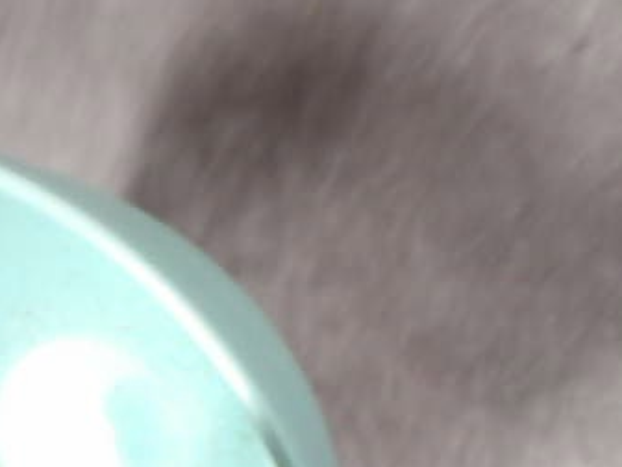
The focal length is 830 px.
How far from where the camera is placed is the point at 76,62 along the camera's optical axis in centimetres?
20.7

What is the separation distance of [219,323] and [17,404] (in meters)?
0.07

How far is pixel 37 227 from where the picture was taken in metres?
0.12

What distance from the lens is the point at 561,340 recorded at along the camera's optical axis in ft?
0.59

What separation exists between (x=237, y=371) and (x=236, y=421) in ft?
0.19

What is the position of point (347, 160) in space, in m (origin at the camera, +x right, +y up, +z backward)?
(0.008, 0.017, -0.192)

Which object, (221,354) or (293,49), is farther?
(293,49)

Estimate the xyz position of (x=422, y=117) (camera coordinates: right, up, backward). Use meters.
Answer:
(0.025, 0.026, -0.187)

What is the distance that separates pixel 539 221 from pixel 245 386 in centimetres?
11.5

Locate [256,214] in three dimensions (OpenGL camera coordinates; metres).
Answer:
(-0.013, 0.004, -0.197)

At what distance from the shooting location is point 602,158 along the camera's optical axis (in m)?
0.18

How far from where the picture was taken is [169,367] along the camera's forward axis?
14.2 centimetres

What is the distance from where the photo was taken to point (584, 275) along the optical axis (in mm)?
180

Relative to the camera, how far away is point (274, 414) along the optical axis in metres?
0.09

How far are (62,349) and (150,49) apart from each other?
0.09m

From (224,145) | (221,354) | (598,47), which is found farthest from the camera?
(224,145)

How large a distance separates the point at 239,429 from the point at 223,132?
3.28 inches

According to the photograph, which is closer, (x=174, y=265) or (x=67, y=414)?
(x=174, y=265)

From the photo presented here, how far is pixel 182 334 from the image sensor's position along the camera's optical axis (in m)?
0.14

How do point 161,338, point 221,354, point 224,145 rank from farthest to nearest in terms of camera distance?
point 224,145 → point 161,338 → point 221,354

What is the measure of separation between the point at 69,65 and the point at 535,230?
0.384 feet

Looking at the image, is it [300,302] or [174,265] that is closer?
[174,265]

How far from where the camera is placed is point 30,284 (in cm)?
13.8
